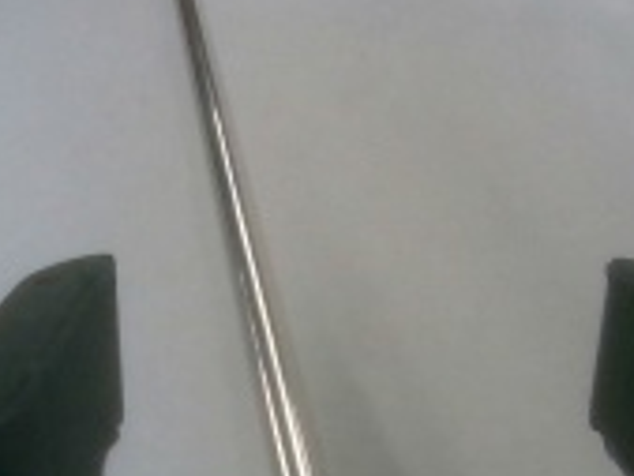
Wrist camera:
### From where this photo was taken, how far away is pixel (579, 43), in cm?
21.2 centimetres.

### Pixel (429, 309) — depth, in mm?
180 millimetres.

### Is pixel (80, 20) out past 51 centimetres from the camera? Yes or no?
No.

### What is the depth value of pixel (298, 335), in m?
0.177 metres.

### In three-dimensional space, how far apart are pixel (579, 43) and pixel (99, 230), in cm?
12.9 centimetres.

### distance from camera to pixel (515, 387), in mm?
172 millimetres.

